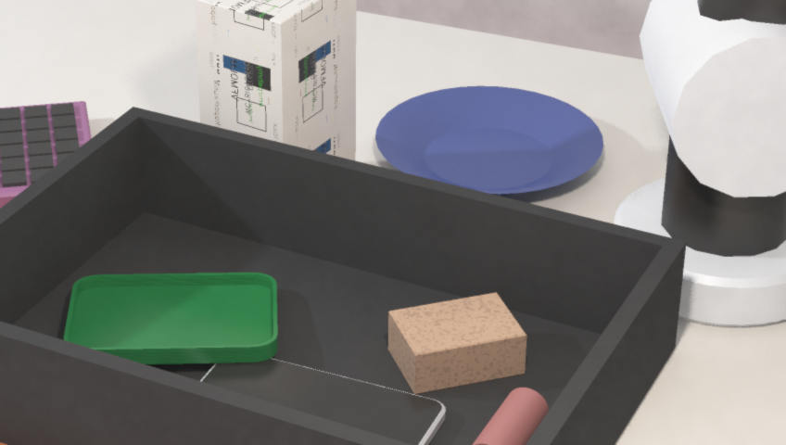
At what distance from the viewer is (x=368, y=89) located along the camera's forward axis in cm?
147.3

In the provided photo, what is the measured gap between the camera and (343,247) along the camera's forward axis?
4.062ft

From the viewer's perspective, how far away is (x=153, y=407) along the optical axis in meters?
1.02

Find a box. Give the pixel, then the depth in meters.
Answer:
(456, 342), 1.121 meters

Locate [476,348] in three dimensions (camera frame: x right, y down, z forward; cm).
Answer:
(4.9, 7.3, 112.2)

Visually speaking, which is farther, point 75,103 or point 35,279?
point 75,103

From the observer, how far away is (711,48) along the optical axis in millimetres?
1119

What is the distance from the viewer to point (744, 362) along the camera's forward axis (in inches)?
45.92

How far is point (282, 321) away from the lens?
3.900 feet

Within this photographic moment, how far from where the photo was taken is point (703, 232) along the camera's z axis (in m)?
1.20

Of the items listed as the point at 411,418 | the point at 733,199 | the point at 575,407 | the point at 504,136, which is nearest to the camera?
the point at 575,407

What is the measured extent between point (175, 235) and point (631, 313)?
0.34m

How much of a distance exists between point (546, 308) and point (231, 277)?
0.647ft

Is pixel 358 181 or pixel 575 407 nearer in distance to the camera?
pixel 575 407

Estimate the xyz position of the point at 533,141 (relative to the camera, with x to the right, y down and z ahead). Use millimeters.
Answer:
(101, -58, 1396)

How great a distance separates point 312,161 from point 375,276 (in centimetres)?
8.4

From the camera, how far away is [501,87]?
4.704 ft

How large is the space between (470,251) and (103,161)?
9.54 inches
